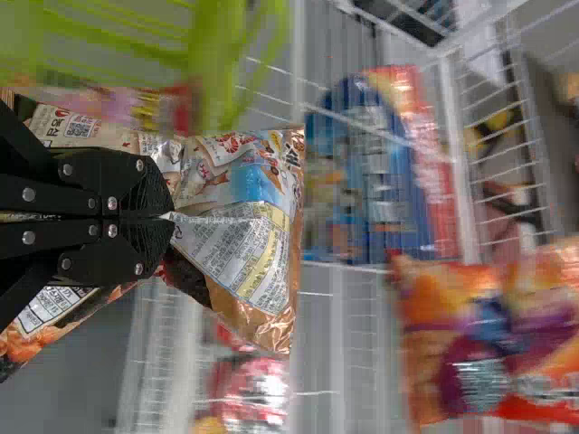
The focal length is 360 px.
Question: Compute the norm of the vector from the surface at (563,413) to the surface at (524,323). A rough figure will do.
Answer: approx 7 cm

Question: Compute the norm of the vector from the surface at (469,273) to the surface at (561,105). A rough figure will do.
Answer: approx 122 cm

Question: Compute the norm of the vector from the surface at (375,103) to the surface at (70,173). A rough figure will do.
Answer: approx 43 cm

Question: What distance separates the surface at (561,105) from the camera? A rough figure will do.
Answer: The depth is 120 cm.

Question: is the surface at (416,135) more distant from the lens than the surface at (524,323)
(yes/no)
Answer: yes

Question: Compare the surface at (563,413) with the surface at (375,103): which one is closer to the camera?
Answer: The surface at (563,413) is closer to the camera.

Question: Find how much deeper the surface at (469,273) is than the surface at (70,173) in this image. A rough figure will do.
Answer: 22 cm behind.

